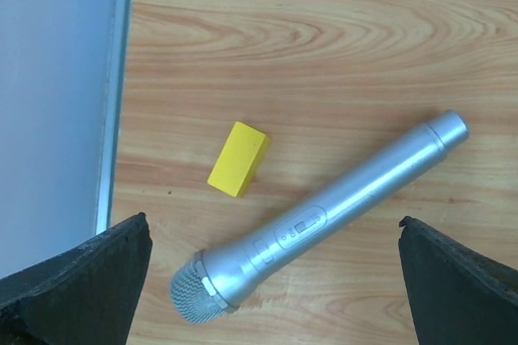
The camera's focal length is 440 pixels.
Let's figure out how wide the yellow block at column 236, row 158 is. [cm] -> 2.9 centimetres
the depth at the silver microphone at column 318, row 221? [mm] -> 295 millimetres
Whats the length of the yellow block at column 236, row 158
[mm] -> 51 millimetres
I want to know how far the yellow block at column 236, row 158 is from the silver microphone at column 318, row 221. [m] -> 0.074 metres
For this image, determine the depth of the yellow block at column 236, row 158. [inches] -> 12.3 inches
